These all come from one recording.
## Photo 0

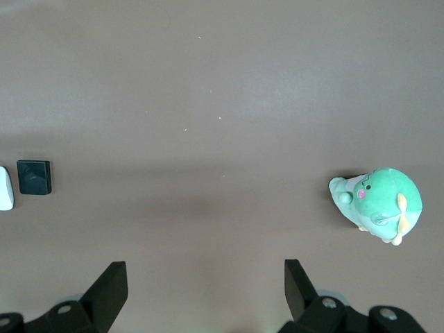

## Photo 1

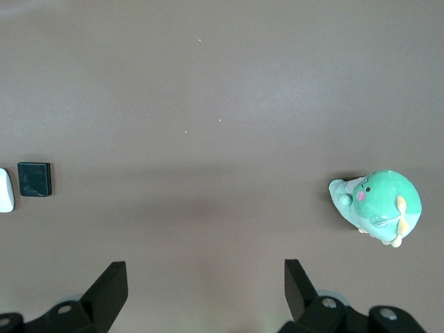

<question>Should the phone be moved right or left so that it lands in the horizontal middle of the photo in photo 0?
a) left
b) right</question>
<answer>b)</answer>
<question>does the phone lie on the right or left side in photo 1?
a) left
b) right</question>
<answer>a)</answer>
